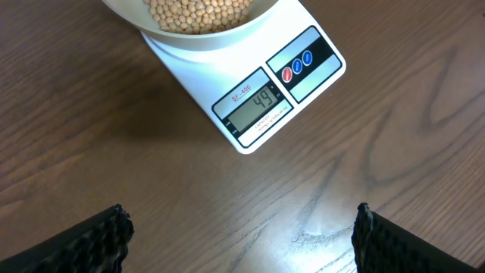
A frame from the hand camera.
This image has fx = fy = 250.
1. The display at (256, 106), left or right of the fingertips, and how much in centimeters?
right: 1.2 centimeters
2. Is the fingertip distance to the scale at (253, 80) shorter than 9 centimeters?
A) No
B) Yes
A
